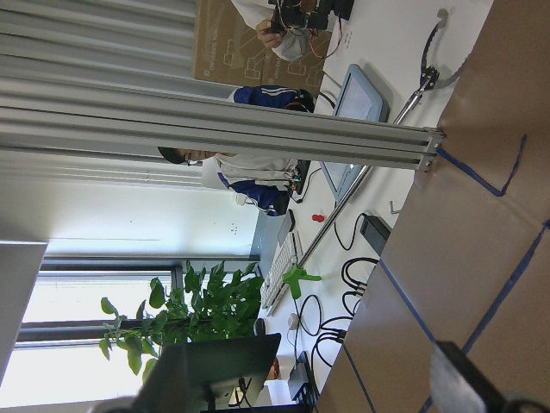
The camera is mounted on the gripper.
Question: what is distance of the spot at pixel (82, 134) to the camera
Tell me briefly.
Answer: The spot at pixel (82, 134) lies at roughly 47.4 centimeters from the camera.

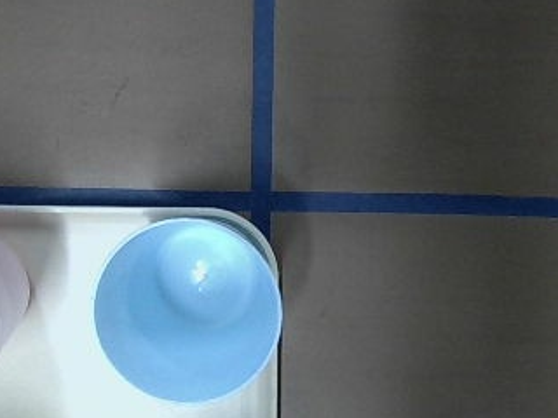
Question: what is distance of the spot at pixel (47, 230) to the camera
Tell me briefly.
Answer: The spot at pixel (47, 230) lies at roughly 40.0 centimeters from the camera.

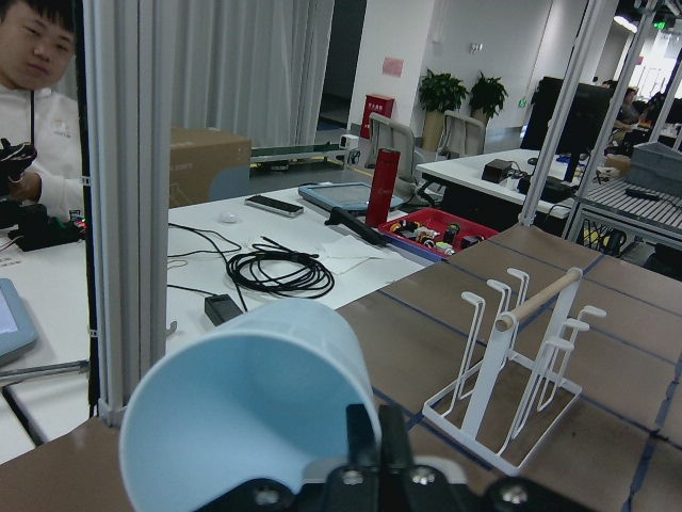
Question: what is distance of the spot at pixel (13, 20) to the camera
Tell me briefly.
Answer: The spot at pixel (13, 20) lies at roughly 113.6 centimeters from the camera.

